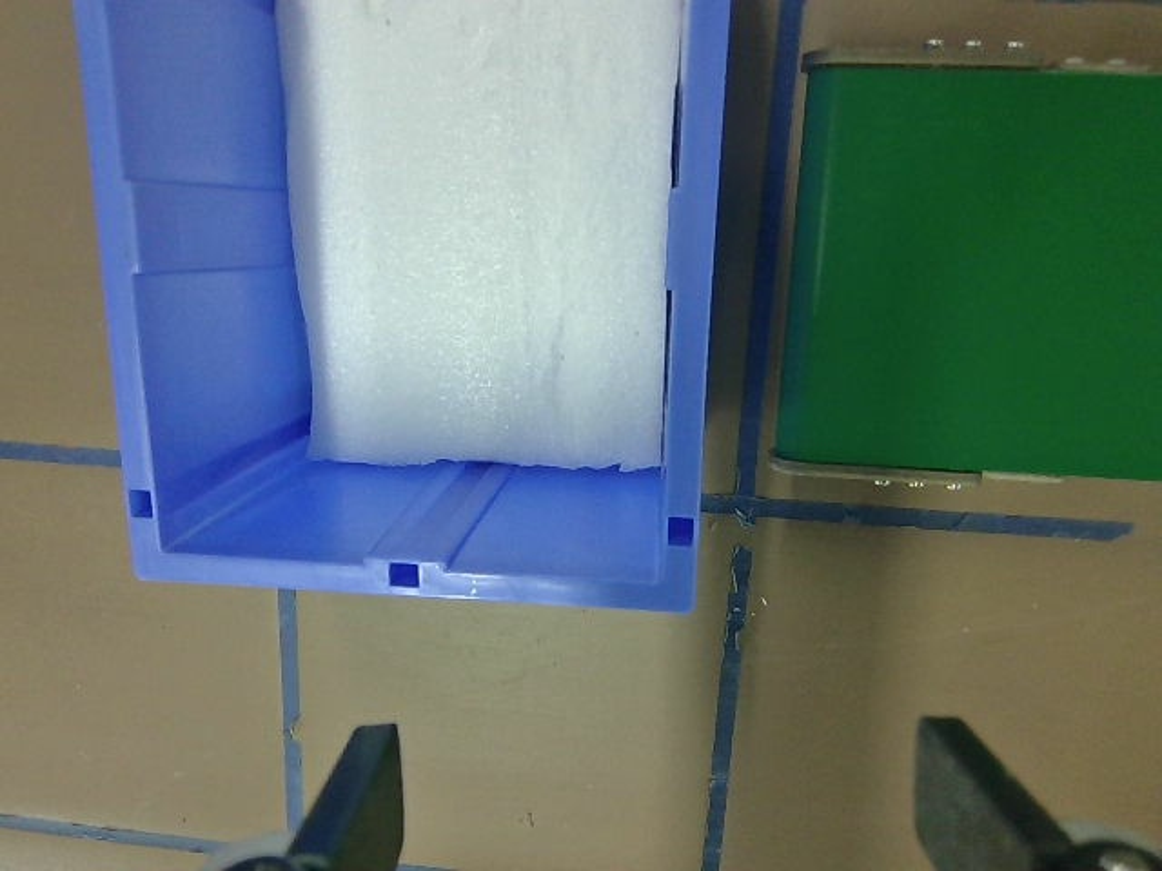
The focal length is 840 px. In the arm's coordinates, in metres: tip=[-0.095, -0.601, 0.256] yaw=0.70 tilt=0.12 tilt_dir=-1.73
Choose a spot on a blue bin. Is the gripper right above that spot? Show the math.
Blue bin: pixel (231, 507)
Going straight down, the gripper lands at: (658, 536)
Error right in the picture ≈ -0.173 m
Error up in the picture ≈ -0.002 m
Picture right, in the arm's axes = (cos(yaw), sin(yaw)) = (cos(0.70), sin(0.70)) = (0.765, 0.644)
Picture up, in the arm's axes = (-sin(yaw), cos(yaw)) = (-0.644, 0.765)
Move = error right × picture right + error up × picture up = -0.173 × (0.765, 0.644) + (-0.002) × (-0.644, 0.765) = (-0.131, -0.113) m
Goal = tip + move = (-0.095, -0.601) + (-0.131, -0.113) = (-0.226, -0.714) m
Length of the move = √((-0.131)² + (-0.113)²) = 0.173 m
Lined up (within 0.02 m)? 0.173 ≥ 0.02, so no
